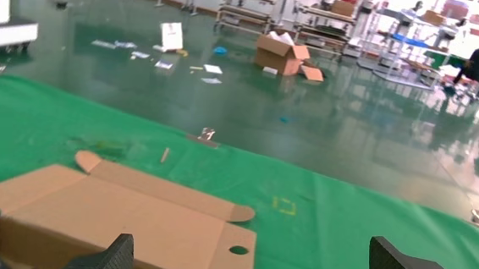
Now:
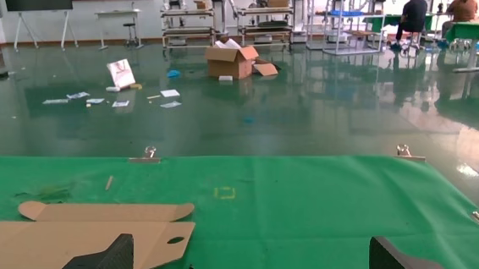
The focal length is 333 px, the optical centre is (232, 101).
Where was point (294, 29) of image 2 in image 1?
[350, 41]
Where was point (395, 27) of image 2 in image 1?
[456, 70]
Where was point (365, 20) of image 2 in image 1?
[426, 53]
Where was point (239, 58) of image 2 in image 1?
[289, 55]
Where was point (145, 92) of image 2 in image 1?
[188, 60]
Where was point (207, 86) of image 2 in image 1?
[249, 73]
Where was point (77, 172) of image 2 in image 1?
[133, 132]
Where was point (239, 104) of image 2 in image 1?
[275, 100]
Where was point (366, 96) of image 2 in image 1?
[405, 131]
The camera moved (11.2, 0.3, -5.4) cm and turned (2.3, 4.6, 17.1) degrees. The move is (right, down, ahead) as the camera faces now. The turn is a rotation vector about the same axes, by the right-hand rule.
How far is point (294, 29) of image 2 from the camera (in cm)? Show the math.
Same point in image 1: (350, 41)
Lens distortion: small
With the camera's turn undone = (350, 41) rotated by (-2.3, -4.6, -17.1) degrees = (300, 29)
Shift in x = 300 − 294 = 6 px, too small to triangulate
Estimated depth ≈ 705.1 cm
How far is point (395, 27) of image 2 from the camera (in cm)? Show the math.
Same point in image 1: (456, 70)
Lens distortion: small
With the camera's turn undone = (456, 70) rotated by (-2.3, -4.6, -17.1) degrees = (402, 27)
Shift in x = 402 − 395 = 7 px, too small to triangulate
Estimated depth ≈ 653.7 cm
